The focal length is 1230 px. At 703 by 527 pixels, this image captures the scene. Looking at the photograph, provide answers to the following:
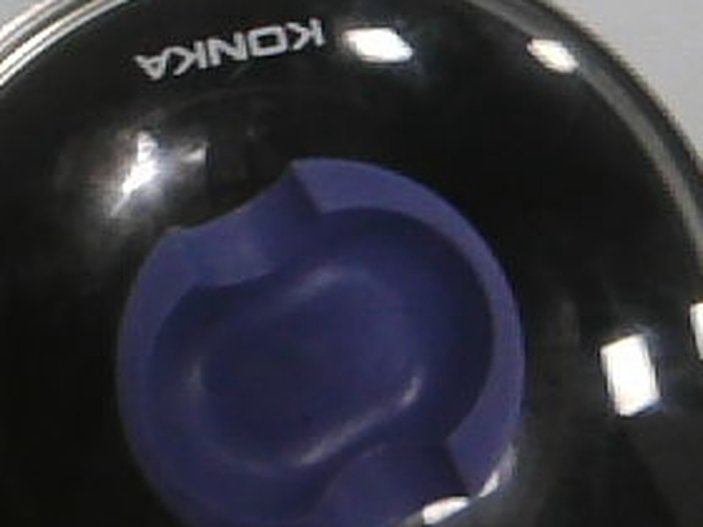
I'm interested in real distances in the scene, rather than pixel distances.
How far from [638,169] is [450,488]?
81 millimetres

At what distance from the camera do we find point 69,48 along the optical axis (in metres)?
0.226

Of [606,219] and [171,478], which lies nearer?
[171,478]

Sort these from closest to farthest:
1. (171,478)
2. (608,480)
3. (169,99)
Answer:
(608,480) < (171,478) < (169,99)

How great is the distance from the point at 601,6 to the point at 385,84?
12.7cm

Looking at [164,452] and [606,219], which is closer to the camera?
[164,452]

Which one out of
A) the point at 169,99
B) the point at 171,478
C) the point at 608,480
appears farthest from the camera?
the point at 169,99

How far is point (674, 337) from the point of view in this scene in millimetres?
233

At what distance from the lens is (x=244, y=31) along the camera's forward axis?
0.747 feet

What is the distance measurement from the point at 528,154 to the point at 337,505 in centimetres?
8.1

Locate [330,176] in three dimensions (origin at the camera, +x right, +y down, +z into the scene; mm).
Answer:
(-3, -13, 189)

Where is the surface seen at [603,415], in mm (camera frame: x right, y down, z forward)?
(45, 27, 230)

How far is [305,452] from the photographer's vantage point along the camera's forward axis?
7.34 inches

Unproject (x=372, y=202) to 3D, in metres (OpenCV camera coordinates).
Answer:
(0.003, -0.009, 0.186)

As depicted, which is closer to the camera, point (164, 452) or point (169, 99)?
point (164, 452)

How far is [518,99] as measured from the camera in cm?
23.3

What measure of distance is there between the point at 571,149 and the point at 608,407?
0.157 feet

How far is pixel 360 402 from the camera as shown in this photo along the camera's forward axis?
0.189m

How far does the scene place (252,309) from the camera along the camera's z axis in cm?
18.7

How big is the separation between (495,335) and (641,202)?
62 millimetres

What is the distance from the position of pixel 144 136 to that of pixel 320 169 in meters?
0.045

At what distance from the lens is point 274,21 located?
0.750 ft

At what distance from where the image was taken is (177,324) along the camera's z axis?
7.12 inches
